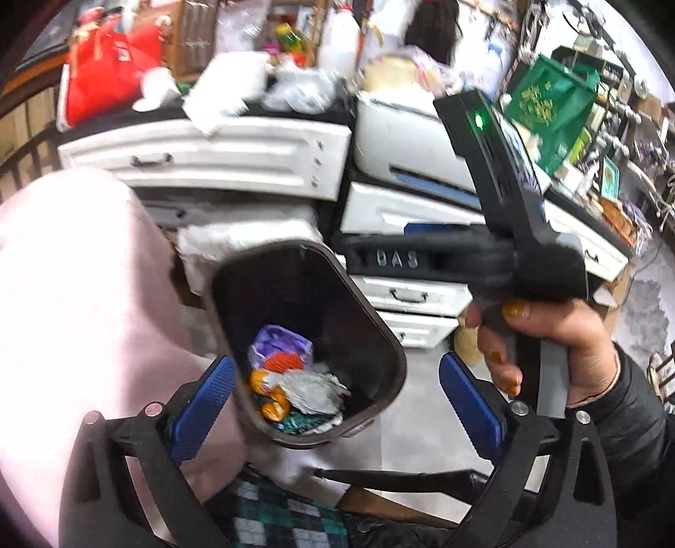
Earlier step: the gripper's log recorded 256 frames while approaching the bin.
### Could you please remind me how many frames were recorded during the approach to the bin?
The log recorded 256 frames during the approach.

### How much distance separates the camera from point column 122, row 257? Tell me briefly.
Estimated at 137 millimeters.

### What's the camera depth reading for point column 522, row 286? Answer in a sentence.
It's roughly 91 millimeters from the lens.

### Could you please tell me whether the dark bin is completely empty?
No, there are several colourful crumpled items in it.

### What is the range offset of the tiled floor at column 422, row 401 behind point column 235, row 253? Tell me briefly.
About 435 millimeters further away.

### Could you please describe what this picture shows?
It shows a cluttered room with drawers under a counter, a dark bin on the floor, pale pink fabric on the left, and a hand holding a black device on the right.

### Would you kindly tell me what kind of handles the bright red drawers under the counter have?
The drawers are actually white rather than red, and they have dark metal handles.

